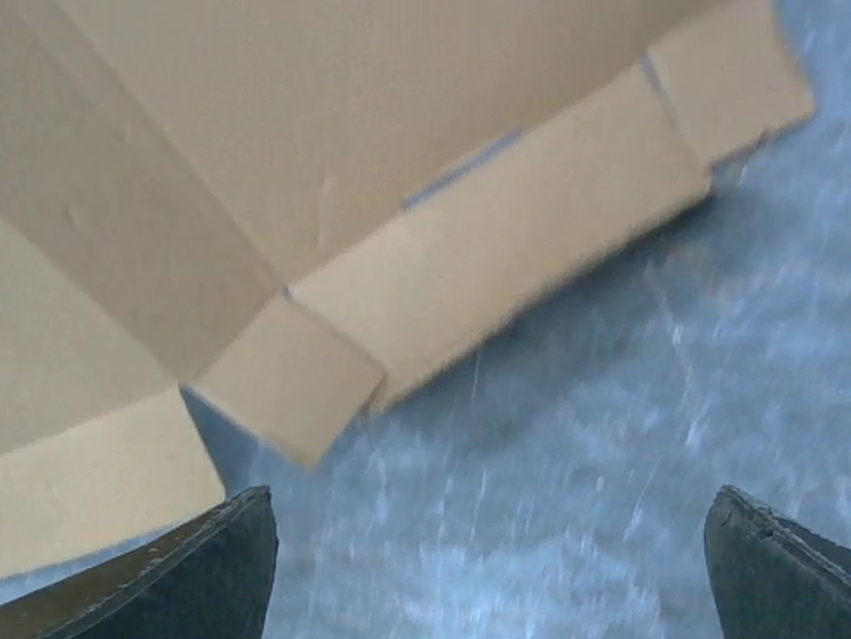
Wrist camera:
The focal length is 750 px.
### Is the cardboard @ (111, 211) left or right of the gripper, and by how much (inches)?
left by 5.2 in

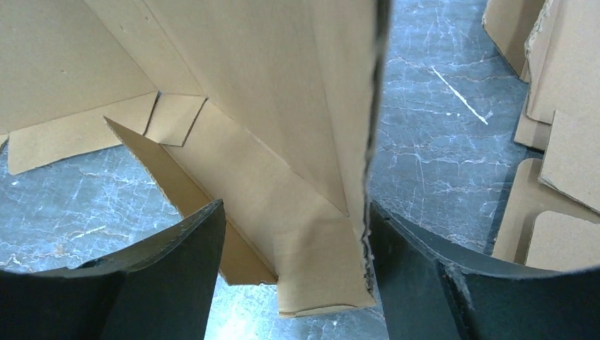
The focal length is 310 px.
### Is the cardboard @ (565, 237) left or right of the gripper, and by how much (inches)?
right by 6.0 in

